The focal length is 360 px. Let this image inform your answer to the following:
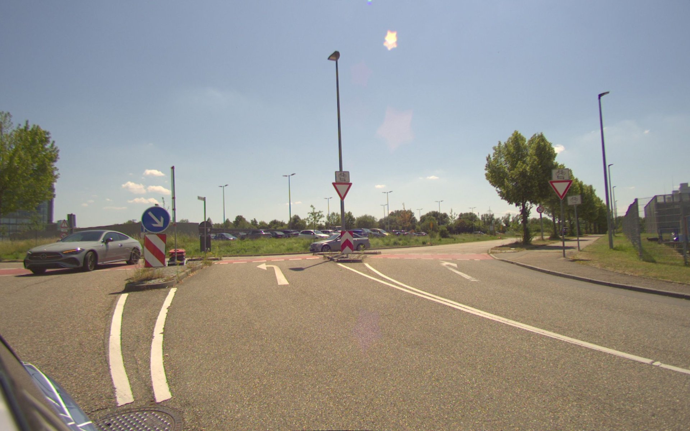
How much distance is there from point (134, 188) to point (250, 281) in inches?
154

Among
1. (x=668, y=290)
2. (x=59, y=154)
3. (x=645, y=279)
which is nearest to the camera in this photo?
(x=668, y=290)

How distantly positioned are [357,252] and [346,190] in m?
2.89

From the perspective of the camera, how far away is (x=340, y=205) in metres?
14.2

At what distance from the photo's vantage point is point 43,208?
80.1 feet

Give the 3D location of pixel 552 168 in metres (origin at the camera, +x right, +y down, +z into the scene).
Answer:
(13.38, -2.81, 22.57)

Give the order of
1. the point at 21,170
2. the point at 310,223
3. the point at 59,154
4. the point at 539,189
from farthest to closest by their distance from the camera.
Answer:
the point at 310,223
the point at 59,154
the point at 21,170
the point at 539,189

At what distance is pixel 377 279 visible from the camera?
10506 millimetres

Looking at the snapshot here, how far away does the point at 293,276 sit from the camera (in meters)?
11.3

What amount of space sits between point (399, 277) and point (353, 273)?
1489 millimetres

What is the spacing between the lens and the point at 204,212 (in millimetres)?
16373

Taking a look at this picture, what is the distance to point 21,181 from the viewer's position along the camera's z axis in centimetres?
2372

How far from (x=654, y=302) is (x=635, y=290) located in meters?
1.61

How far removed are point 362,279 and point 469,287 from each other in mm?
2861

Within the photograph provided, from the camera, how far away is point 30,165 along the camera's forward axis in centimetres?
2338

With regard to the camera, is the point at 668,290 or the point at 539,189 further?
the point at 539,189

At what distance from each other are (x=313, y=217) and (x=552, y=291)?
2643cm

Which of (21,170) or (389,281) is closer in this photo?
(389,281)

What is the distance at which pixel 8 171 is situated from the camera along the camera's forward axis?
25740mm

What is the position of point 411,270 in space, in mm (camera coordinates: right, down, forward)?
(2759, 2100, 13784)

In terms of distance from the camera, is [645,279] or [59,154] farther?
[59,154]

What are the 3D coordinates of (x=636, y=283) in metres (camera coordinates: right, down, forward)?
(7.75, 1.77, 9.35)

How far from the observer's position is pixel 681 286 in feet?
28.8
